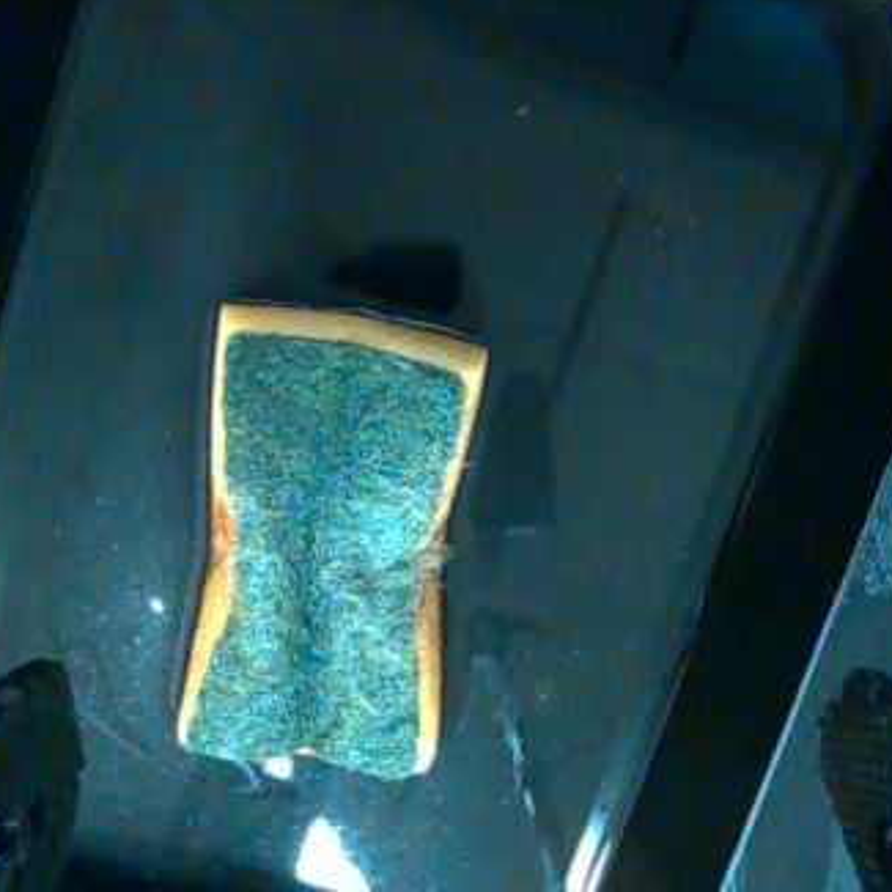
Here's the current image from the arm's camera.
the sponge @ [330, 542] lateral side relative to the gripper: left
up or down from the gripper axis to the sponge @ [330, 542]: down
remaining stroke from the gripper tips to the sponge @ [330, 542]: 74mm
